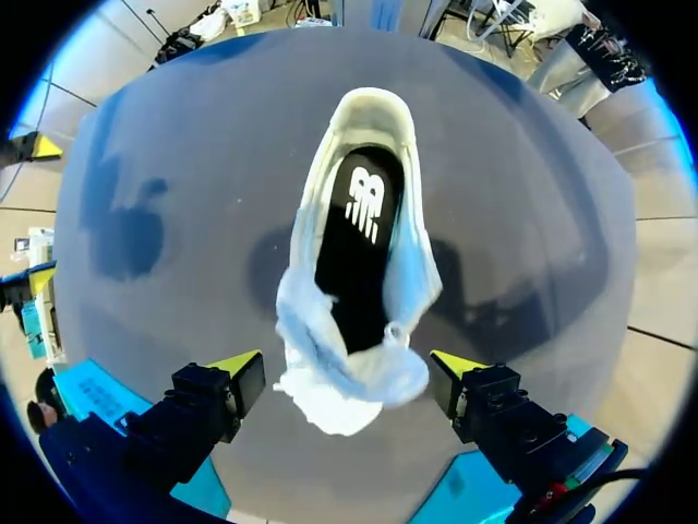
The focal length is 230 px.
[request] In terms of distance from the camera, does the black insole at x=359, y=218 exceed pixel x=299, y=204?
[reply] Nope
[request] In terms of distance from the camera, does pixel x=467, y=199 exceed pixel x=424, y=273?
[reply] Yep
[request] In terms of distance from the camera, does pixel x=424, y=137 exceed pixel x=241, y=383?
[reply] Yep
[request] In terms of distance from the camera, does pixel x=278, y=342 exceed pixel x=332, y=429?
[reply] Yep
